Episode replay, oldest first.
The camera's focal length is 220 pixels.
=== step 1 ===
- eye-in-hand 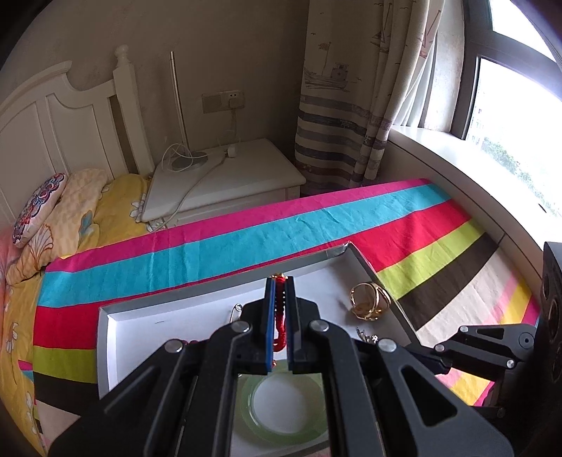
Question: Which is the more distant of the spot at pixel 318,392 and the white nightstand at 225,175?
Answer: The white nightstand at 225,175

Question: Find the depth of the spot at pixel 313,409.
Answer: 0.133 metres

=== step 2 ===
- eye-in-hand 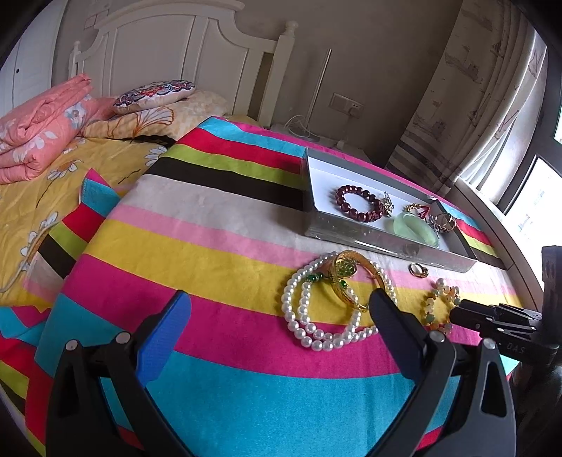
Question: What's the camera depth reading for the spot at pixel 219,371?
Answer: 0.107 metres

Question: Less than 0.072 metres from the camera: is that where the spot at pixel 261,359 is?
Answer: No

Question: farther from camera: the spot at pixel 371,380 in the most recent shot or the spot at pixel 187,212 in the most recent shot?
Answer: The spot at pixel 187,212 in the most recent shot

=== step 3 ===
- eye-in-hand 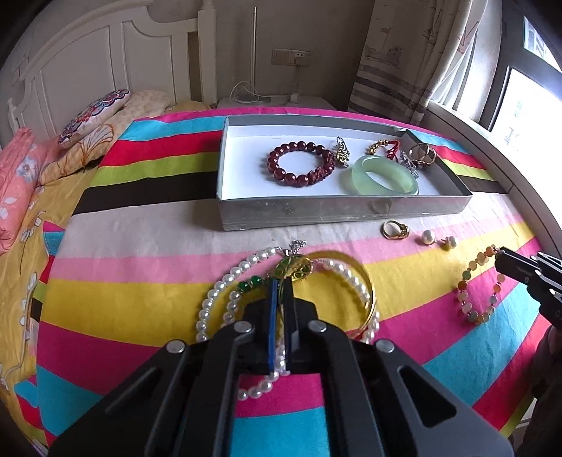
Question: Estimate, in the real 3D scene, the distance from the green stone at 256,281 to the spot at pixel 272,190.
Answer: 0.093 metres

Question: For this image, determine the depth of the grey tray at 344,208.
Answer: 0.167 metres

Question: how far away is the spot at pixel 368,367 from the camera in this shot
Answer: 0.064 metres

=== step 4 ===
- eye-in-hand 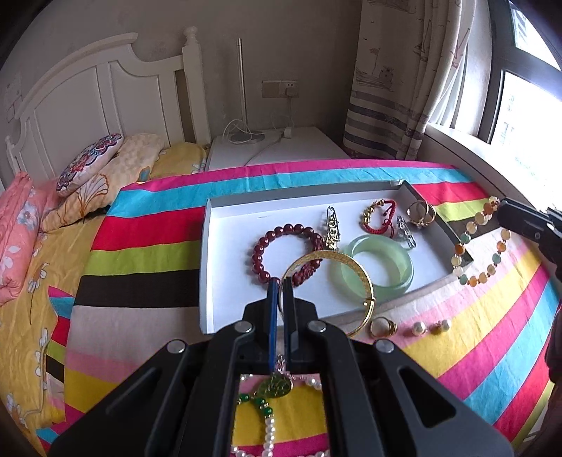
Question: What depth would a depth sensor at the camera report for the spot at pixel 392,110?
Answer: 0.645 metres

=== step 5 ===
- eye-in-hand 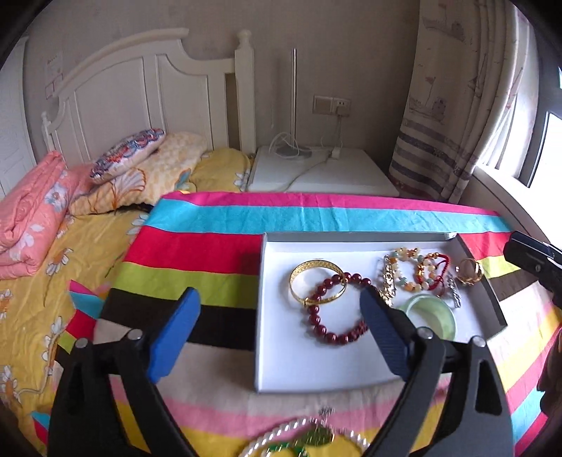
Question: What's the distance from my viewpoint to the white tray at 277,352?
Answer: 0.170 metres

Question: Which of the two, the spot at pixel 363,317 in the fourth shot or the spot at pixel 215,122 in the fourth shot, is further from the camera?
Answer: The spot at pixel 215,122 in the fourth shot

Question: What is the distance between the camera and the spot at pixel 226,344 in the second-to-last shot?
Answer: 0.067 metres

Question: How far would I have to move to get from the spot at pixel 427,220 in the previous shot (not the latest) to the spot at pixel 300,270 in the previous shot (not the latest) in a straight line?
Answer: 0.193 metres

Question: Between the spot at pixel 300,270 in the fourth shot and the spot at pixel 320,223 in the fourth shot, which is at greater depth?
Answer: The spot at pixel 320,223 in the fourth shot

